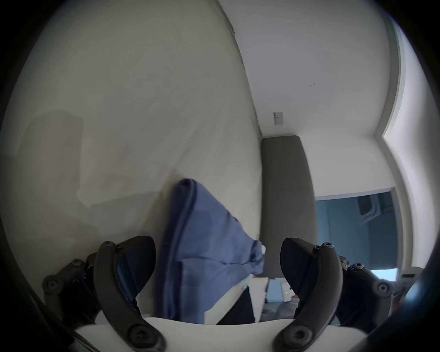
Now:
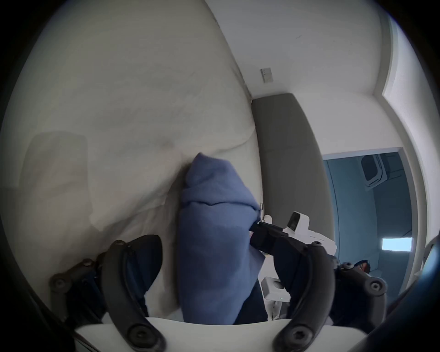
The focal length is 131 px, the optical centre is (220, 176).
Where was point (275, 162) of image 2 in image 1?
[274, 200]
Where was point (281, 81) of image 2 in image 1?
[290, 124]
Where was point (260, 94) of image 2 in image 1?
[270, 134]
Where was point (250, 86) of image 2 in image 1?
[262, 126]
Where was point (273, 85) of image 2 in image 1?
[283, 127]
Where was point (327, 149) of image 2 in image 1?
[323, 192]
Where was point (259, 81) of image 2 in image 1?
[271, 122]
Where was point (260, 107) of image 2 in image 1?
[268, 147]
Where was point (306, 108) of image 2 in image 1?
[308, 151]
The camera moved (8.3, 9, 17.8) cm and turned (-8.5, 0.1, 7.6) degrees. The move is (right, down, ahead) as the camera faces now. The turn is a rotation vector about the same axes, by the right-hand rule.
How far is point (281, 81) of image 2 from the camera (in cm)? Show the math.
In image 1: (290, 124)
Lens distortion: too large to triangulate
Estimated depth ≈ 104.5 cm
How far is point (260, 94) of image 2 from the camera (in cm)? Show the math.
In image 1: (270, 134)
Lens distortion: too large to triangulate
Estimated depth ≈ 123.6 cm
